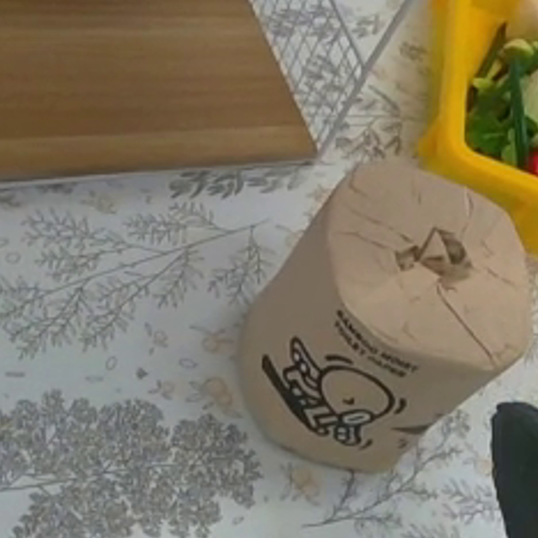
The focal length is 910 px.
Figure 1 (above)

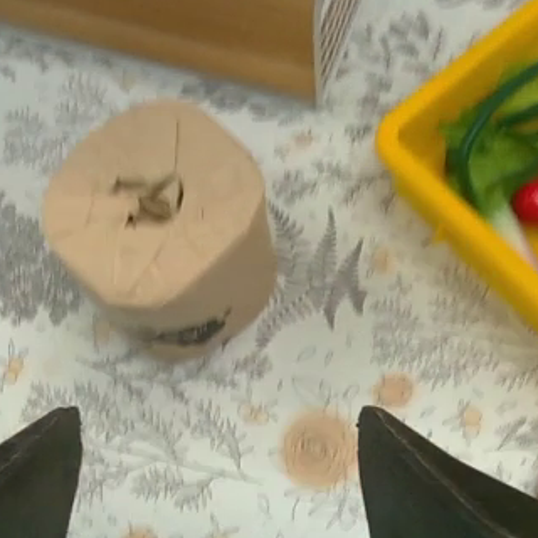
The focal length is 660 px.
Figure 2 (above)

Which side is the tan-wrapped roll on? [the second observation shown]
Left.
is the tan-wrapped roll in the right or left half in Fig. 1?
Right.
